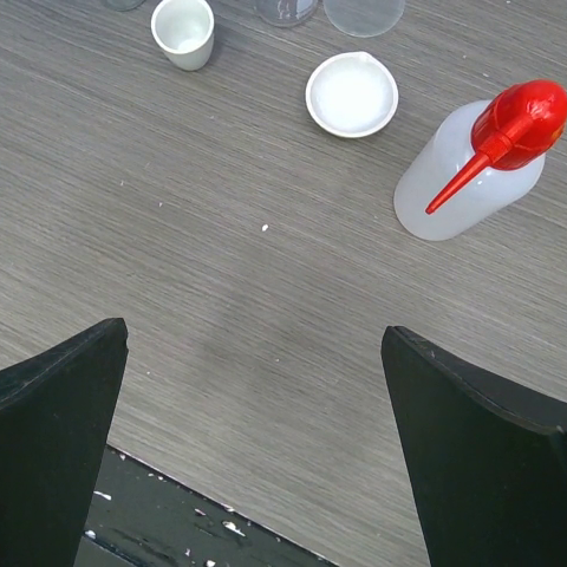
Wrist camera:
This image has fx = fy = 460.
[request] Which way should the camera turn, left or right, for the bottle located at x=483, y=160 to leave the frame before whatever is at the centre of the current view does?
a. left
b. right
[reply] a
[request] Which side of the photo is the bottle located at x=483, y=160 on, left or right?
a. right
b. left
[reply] a
